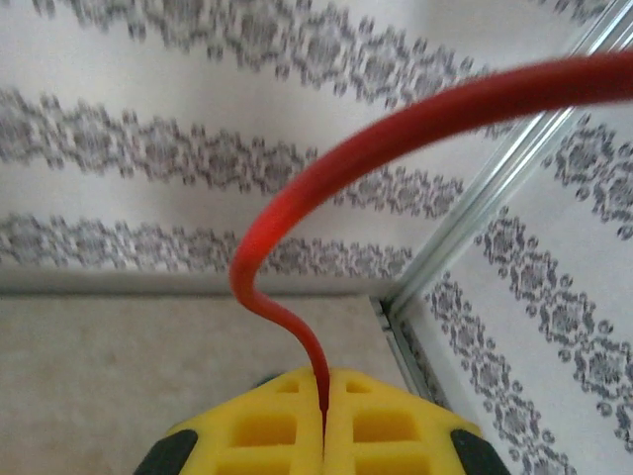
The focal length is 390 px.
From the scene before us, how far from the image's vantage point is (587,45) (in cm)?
39.7

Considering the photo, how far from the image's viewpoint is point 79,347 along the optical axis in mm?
413

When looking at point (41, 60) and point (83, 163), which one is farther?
point (83, 163)

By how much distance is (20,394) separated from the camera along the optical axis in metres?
0.36

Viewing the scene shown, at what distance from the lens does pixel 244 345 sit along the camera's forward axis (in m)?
0.49

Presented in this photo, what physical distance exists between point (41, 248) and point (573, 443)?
0.60 meters

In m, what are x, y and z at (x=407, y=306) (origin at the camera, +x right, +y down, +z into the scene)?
(0.151, 0.107, 0.644)

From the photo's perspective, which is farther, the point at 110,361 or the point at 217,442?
the point at 110,361

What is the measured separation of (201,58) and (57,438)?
14.22 inches

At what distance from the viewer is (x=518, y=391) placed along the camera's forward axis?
18.48 inches

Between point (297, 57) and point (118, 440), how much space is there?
1.288ft

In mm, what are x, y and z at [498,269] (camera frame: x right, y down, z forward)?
(238, 36, 506)

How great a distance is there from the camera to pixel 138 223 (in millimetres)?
424

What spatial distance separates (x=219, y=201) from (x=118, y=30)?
18.7cm

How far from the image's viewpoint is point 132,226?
0.42 meters

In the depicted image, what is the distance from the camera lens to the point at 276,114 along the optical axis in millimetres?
376

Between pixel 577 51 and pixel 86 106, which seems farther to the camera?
pixel 577 51

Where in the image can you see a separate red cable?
(296, 193)
